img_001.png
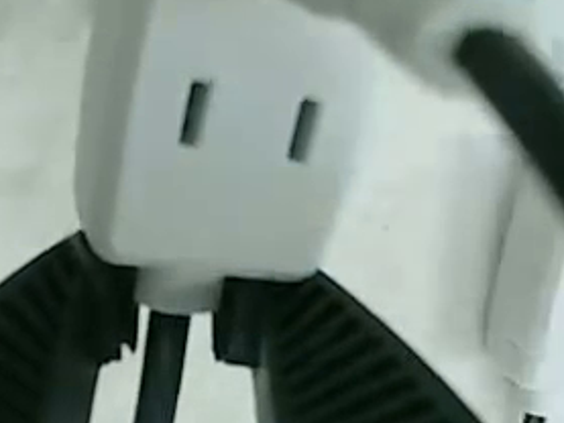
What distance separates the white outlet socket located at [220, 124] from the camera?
Around 0.108 meters.
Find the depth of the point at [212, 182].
About 0.111 meters.
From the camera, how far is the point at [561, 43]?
About 0.201 meters from the camera.
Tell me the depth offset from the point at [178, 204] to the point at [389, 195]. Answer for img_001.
The point at [389, 195] is 0.087 meters farther back.
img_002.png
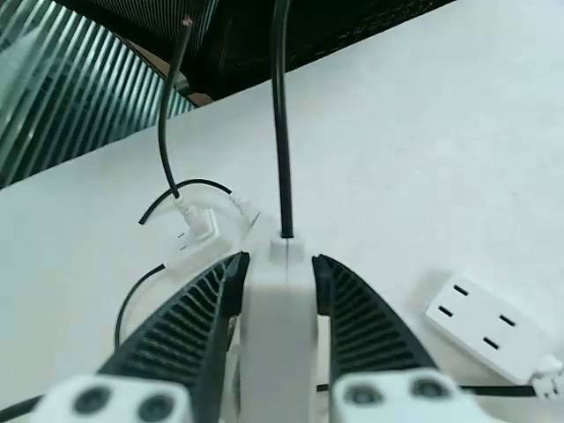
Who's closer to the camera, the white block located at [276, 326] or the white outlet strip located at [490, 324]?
It's the white block.
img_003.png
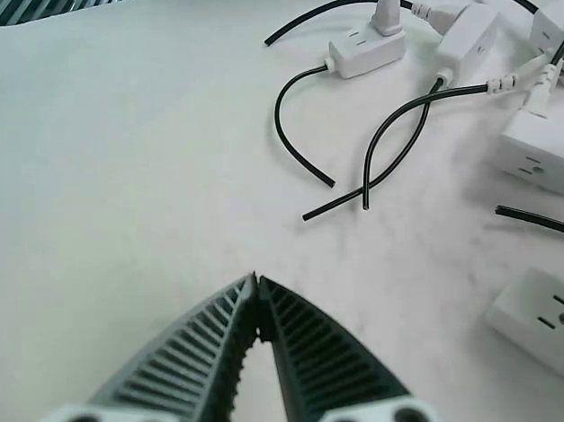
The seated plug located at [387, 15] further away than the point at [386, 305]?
yes
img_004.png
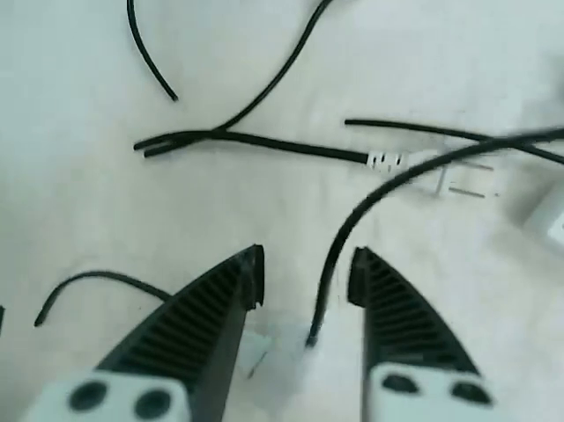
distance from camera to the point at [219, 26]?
The depth is 0.217 meters.
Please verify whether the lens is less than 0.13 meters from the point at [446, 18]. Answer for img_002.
no
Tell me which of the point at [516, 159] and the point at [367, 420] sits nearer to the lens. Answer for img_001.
I'd say the point at [367, 420].
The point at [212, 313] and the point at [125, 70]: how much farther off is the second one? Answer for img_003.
0.260 meters behind.
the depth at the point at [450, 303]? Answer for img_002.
Maybe 0.188 meters.
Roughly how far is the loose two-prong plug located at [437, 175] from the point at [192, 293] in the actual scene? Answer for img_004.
About 0.127 meters, straight-line.
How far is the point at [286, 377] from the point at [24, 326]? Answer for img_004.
Somewhere around 0.163 meters.
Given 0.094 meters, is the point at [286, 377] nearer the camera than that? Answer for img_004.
no
